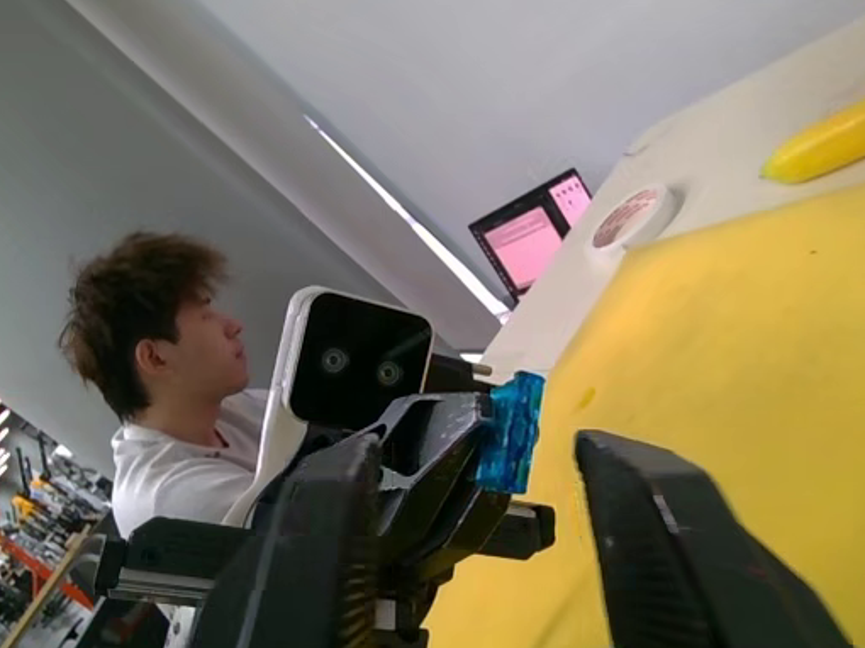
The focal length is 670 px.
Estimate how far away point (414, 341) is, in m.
0.229
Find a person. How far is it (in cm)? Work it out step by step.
Location: (172, 384)
Edge pixels: (104, 399), (245, 357)
Span in the image = sqrt((245 - 104)^2 + (399 - 357)^2) = 147 px
Real span: about 19.7 cm
Distance from the camera = focal length * real span / span in the image = 670 * 19.7 / 147 = 89.8 cm
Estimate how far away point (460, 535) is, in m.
0.134
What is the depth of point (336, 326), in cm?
22.1
